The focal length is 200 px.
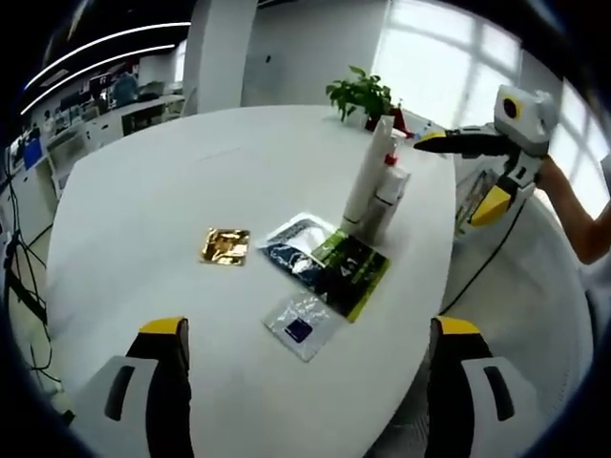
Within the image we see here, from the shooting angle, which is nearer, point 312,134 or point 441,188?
point 441,188

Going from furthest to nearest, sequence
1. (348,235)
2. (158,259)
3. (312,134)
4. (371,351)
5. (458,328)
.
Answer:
1. (312,134)
2. (348,235)
3. (158,259)
4. (371,351)
5. (458,328)

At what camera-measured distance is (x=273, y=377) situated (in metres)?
0.151

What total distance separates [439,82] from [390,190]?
246.0 cm

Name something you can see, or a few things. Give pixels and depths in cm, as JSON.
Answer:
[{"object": "potted plant", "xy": [362, 96], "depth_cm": 82.7}, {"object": "shorter white bottle", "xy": [389, 196], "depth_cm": 25.1}, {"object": "tall white tube", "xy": [368, 172], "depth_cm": 24.1}, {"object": "white table", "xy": [152, 192], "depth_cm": 31.0}]

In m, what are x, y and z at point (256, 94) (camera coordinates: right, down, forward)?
(-0.921, -2.318, 2.852)

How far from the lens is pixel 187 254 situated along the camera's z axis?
234 mm

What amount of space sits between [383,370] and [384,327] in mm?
54

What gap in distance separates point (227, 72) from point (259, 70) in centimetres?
80.3

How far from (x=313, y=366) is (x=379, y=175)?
0.775 ft

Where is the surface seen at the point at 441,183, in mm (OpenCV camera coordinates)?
(497, -171, 632)

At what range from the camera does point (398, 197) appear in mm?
276

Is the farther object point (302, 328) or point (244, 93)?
point (244, 93)

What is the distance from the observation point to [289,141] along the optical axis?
601 mm

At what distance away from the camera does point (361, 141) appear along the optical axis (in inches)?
30.52

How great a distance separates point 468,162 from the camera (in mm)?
1712

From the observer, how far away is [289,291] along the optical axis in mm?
227

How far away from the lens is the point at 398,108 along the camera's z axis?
3.040 ft
